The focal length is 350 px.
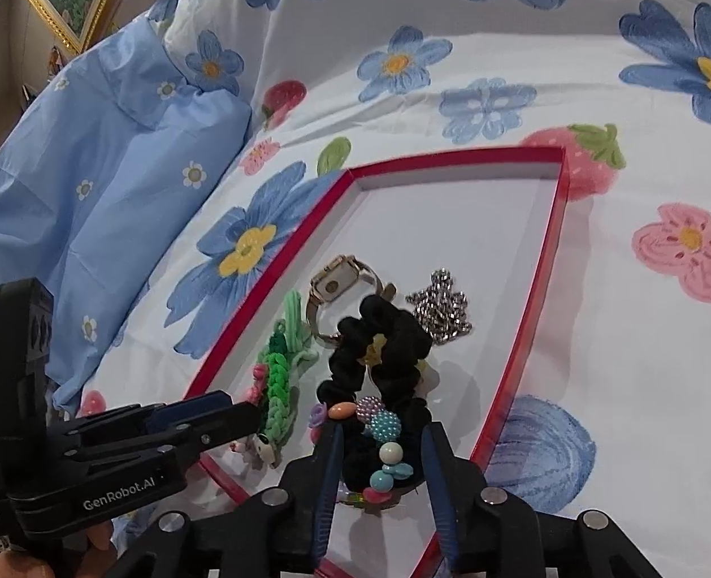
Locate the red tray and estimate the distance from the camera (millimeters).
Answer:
(537, 293), 147 millimeters

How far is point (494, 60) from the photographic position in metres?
0.326

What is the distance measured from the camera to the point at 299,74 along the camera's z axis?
0.511 meters

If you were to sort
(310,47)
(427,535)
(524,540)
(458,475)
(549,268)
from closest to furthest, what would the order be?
1. (524,540)
2. (458,475)
3. (427,535)
4. (549,268)
5. (310,47)

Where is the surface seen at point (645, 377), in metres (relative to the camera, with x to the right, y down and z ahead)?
(0.126, 0.033, 0.109)

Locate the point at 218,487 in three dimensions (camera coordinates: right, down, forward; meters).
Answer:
(-0.089, 0.120, 0.180)

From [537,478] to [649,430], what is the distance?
0.053m

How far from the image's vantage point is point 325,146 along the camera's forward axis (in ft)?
1.448

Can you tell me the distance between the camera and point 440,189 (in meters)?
0.279

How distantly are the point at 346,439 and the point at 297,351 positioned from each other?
0.085 m

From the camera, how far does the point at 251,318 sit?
0.900ft

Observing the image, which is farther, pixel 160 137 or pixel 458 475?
pixel 160 137

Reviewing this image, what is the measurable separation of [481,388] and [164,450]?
142mm

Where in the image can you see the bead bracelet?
(383, 451)

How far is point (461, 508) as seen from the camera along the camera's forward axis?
0.229ft

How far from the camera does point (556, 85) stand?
0.269m

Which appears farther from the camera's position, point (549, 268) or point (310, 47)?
point (310, 47)

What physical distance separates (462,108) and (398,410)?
33.7 cm

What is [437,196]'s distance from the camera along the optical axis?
10.80 inches
